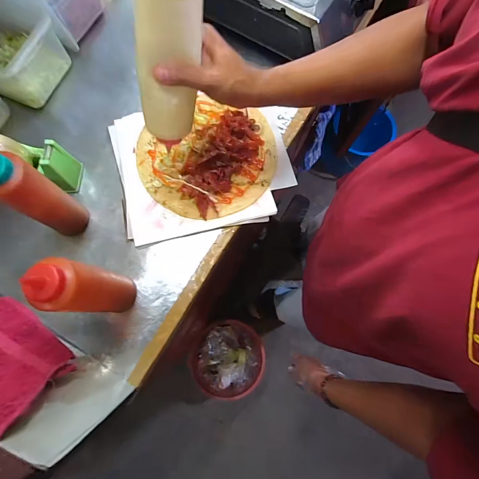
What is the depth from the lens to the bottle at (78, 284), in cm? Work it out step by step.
Edge pixels: (20, 284), (136, 286)
Actual span across the view: about 15.3 cm
Apparent span = sqrt((136 - 20)^2 + (286 - 284)^2) = 116 px
Focal length: about 290 px
Depth = focal length * actual span / apparent span = 290 * 15.3 / 116 = 38.2 cm
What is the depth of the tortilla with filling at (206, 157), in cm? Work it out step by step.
Edge pixels: (135, 157), (276, 157)
Actual span across the view: about 25.9 cm
Apparent span = 276 - 135 = 141 px
Depth = focal length * actual span / apparent span = 290 * 25.9 / 141 = 53.3 cm
